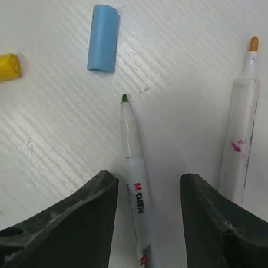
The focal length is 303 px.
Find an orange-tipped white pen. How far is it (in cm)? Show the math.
Position in the image: (240, 127)
Opposite edges: (228, 117), (254, 121)
Apparent size = √((254 − 228)² + (121 − 117)²) = 26 px
True size ≈ 1.3 cm
Depth = focal length × true size ÷ apparent size = 303 × 1.3 ÷ 26 = 15.2 cm
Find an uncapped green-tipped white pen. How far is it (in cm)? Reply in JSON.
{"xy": [138, 166], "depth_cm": 15.2}
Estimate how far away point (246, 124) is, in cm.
14.3
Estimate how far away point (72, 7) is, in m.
0.149
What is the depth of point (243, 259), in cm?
5.0
